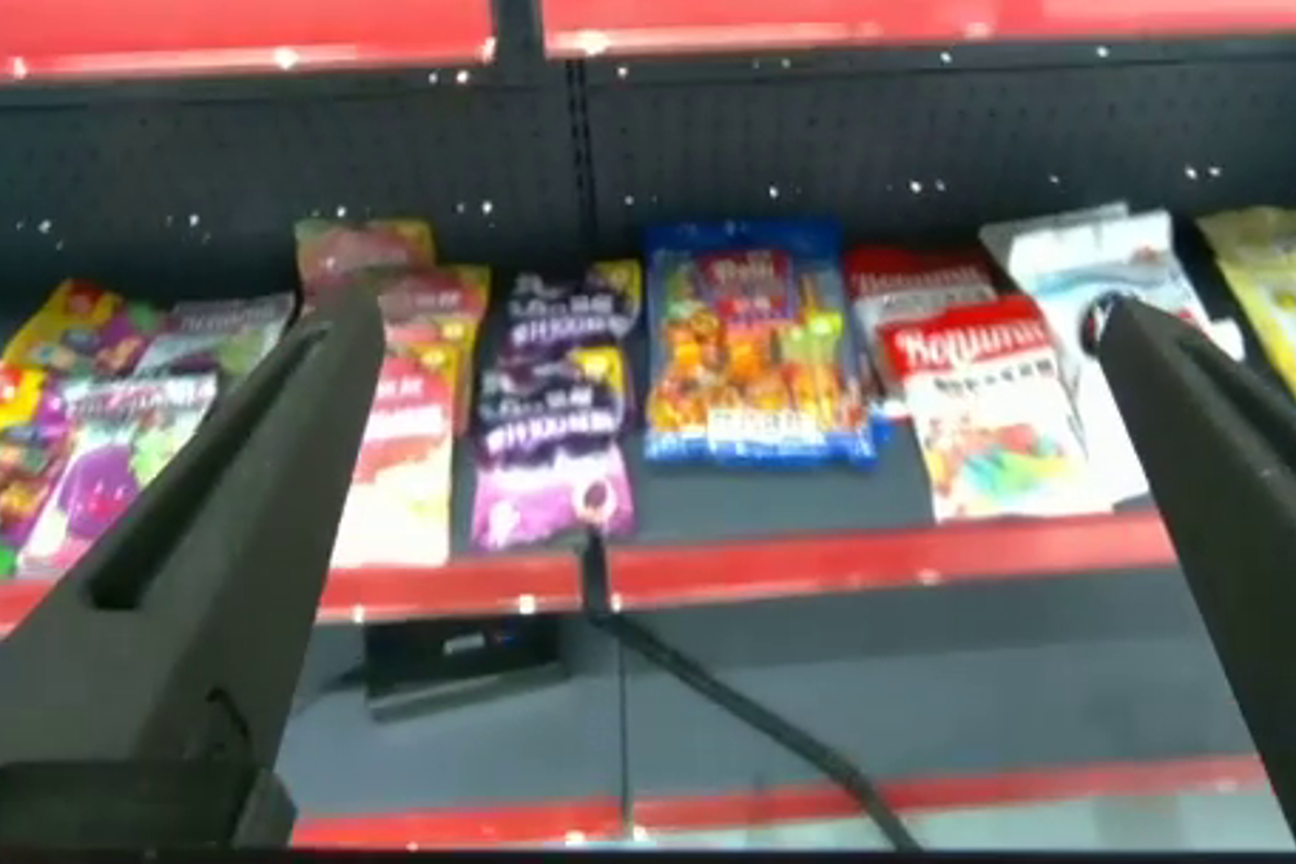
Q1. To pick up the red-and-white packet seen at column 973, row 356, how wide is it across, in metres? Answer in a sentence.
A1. The red-and-white packet seen at column 973, row 356 is approximately 0.108 metres in width.

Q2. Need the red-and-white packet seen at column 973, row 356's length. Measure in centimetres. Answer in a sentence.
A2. Based on the photo, the length of the red-and-white packet seen at column 973, row 356 is estimated at 15.6 centimetres.

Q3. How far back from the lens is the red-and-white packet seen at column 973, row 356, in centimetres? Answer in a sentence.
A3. From the lens, the red-and-white packet seen at column 973, row 356 is about 66.2 centimetres away.

